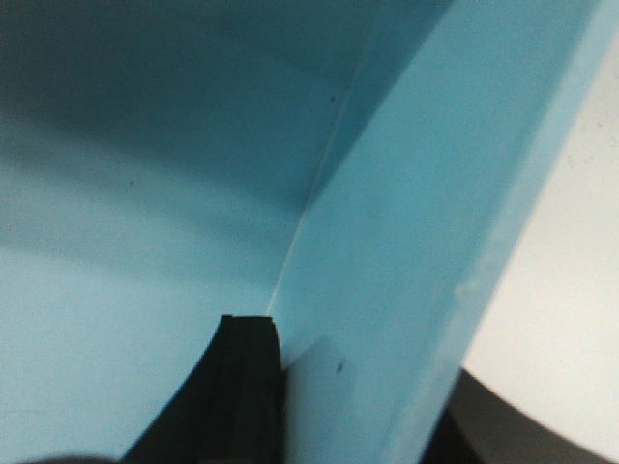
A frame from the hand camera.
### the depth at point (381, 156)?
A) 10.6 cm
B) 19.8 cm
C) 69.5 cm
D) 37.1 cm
A)

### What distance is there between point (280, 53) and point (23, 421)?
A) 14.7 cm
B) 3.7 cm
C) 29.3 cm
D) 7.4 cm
A)

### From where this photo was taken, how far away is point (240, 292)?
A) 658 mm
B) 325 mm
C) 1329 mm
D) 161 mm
D)

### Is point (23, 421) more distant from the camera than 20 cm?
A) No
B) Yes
A)

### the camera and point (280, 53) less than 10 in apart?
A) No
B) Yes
B)

